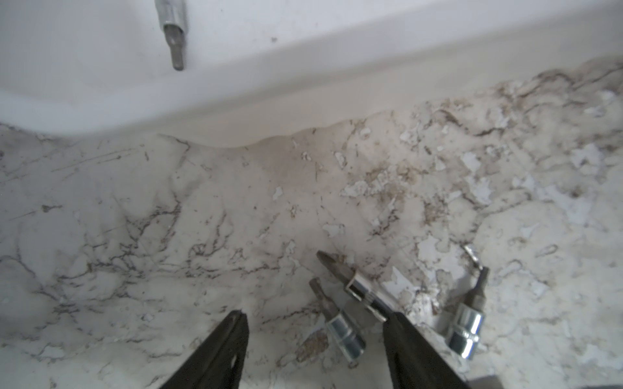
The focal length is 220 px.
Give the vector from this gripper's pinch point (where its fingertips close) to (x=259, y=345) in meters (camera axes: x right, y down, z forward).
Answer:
(-0.026, 0.015, 0.008)

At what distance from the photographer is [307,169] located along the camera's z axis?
0.330 ft

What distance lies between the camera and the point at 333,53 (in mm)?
95

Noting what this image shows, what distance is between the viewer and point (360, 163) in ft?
0.323

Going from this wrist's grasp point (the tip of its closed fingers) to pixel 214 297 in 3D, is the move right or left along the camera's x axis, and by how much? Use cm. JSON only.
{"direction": "left", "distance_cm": 4.8}

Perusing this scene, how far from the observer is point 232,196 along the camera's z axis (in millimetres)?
104

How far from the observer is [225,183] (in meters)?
0.104

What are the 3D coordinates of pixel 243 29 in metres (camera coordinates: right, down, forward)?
(-0.032, -0.071, 0.098)

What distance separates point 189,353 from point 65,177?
0.344 ft

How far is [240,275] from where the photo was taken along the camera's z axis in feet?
0.340

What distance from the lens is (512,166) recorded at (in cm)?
9.3

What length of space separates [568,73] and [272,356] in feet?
0.566

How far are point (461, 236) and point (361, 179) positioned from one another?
0.049 metres

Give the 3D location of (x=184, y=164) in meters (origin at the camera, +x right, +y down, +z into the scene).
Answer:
(-0.063, -0.015, 0.105)

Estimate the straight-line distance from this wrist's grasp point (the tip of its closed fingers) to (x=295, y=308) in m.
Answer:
0.011

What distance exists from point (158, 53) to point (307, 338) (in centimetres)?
14.3

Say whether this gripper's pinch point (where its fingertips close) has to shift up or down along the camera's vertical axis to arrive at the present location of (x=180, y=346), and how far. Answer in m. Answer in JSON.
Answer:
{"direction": "down", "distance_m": 0.018}

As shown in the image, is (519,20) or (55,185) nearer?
(519,20)

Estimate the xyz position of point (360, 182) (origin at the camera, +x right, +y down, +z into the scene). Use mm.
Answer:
(21, -7, 98)

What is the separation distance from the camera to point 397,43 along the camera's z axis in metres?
0.093

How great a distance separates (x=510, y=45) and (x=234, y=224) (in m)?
0.139

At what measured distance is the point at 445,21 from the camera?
0.091 metres

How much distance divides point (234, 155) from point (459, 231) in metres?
0.106
